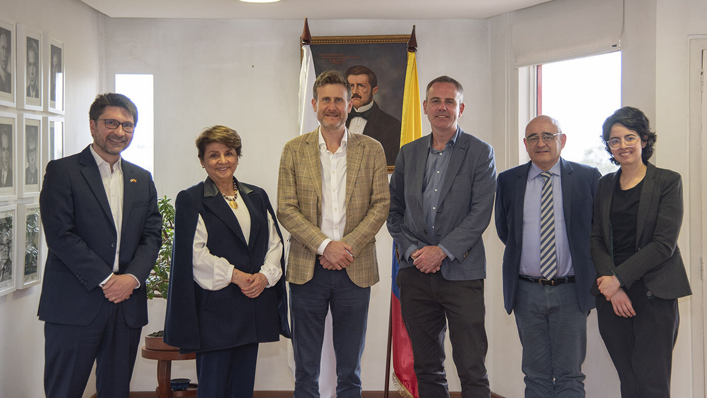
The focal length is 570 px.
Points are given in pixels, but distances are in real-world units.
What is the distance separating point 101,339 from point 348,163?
4.85ft

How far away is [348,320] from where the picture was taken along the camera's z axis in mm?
2928

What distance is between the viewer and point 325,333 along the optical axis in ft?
12.0

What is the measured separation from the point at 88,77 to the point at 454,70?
2818 mm

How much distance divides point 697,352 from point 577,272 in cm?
123

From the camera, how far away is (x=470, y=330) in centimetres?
277

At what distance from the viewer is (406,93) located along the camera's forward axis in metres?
4.39

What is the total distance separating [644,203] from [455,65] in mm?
2348

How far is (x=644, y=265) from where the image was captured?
2572mm

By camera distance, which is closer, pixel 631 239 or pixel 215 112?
pixel 631 239

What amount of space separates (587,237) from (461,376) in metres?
0.95

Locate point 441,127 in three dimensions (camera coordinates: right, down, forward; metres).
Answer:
(0.45, -0.36, 2.91)

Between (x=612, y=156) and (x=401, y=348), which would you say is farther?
(x=401, y=348)

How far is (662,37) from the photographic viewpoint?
11.3 feet

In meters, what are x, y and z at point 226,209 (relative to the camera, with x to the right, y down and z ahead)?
(-0.62, 0.05, 2.80)

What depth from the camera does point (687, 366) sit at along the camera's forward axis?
11.3ft

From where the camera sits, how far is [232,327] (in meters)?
2.76

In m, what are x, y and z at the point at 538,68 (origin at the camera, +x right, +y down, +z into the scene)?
(1.43, -1.01, 4.40)

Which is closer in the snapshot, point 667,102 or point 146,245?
point 146,245

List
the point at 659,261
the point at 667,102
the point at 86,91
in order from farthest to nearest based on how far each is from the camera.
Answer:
the point at 86,91, the point at 667,102, the point at 659,261

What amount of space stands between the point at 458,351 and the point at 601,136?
1301mm

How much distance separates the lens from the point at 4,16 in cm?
310

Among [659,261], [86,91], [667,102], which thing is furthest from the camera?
[86,91]
